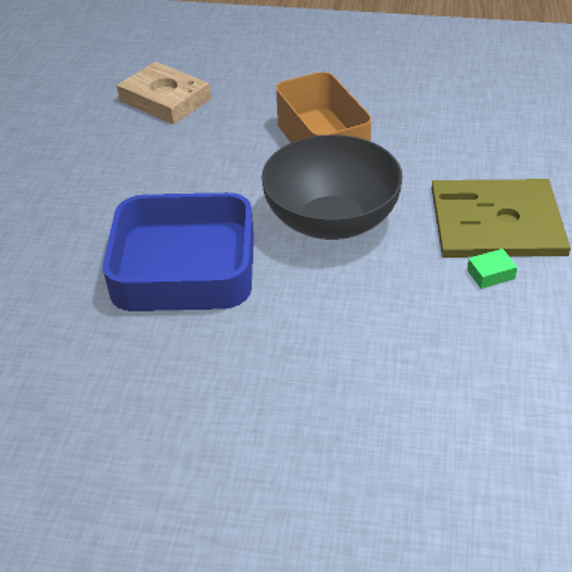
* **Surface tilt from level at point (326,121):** 1 deg
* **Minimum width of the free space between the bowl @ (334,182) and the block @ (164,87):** 9.1 inches
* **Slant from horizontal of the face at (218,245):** 0 deg
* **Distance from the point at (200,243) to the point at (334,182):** 7.8 inches
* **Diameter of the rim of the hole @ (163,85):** 1.6 inches
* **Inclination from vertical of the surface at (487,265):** 89 deg
